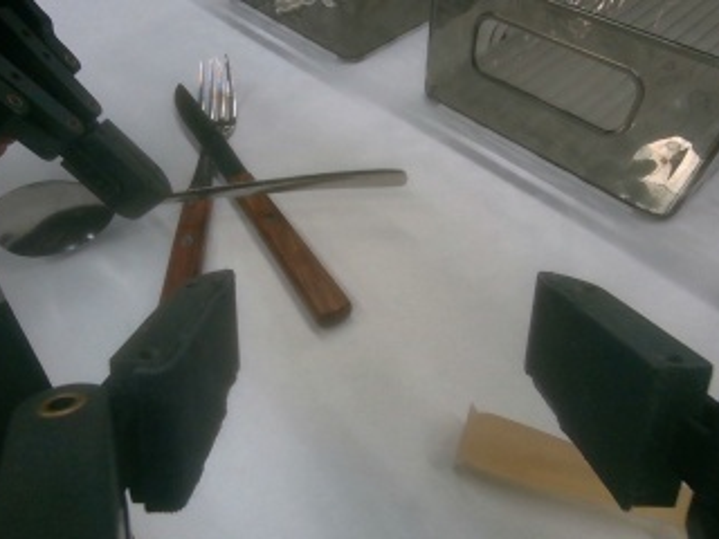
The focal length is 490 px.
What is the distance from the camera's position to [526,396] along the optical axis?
18.4 centimetres

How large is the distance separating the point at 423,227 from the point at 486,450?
0.358ft

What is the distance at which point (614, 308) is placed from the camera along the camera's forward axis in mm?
84

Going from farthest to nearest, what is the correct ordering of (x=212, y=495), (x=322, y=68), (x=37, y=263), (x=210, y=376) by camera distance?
(x=322, y=68) → (x=37, y=263) → (x=212, y=495) → (x=210, y=376)

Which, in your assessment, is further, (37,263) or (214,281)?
(37,263)

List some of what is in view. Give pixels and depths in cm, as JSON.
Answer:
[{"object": "small tan block", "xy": [524, 461], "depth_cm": 15.6}, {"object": "spoon", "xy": [248, 189], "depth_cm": 24.1}]

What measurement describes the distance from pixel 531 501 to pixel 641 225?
140 mm

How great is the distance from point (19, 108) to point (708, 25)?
1.312 feet

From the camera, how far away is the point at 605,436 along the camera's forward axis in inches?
3.11

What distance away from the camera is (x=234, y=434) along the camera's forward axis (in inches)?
6.97

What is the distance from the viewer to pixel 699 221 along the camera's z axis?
0.232m

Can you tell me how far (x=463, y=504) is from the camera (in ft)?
0.532

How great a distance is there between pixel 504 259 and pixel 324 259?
3.19 inches

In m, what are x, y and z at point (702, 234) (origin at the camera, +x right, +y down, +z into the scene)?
(0.155, -0.016, 0.227)

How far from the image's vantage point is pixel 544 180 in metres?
0.250

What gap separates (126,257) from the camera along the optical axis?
229 mm

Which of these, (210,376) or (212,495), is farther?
(212,495)

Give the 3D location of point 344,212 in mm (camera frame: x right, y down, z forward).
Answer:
(-7, -28, 242)
